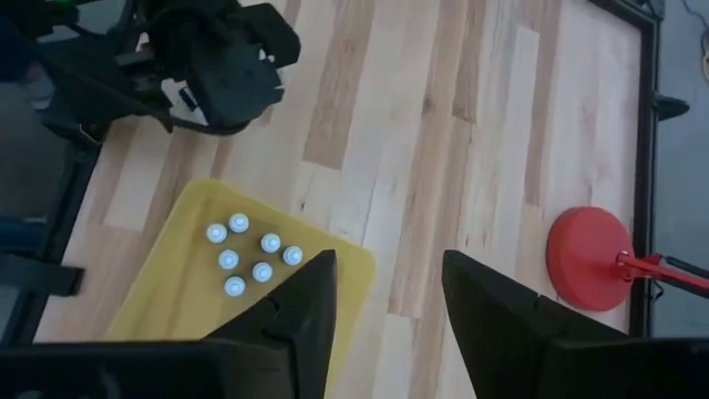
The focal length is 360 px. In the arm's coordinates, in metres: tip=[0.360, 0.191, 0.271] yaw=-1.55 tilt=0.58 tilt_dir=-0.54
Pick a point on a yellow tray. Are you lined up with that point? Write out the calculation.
Yellow tray: pixel (177, 290)
Where the gripper would land: (276, 250)
Error right in the picture ≈ -0.093 m
Error up in the picture ≈ -0.039 m
Picture right, in the arm's axes = (cos(yaw), sin(yaw)) = (cos(-1.55), sin(-1.55)) = (0.021, -1.000)
Picture up, in the arm's axes = (-sin(yaw), cos(yaw)) = (1.000, 0.021)
Move = error right × picture right + error up × picture up = -0.093 × (0.021, -1.000) + (-0.039) × (1.000, 0.021) = (-0.041, 0.092) m
Target = tip + move = (0.360, 0.191) + (-0.041, 0.092) = (0.319, 0.283) m
Length of the move = √((-0.041)² + 0.092²) = 0.101 m
Lined up (within 0.02 m)? 0.101 ≥ 0.02, so no
